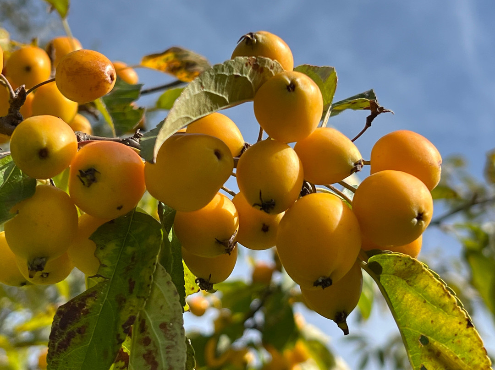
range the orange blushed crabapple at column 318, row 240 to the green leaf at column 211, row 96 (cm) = 5
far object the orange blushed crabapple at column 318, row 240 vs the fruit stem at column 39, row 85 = fruit stem
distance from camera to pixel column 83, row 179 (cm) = 18
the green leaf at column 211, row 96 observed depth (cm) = 19
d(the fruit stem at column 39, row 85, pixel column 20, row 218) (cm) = 5
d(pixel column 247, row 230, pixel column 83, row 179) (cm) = 5
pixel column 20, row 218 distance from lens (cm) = 19
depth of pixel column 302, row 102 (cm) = 19
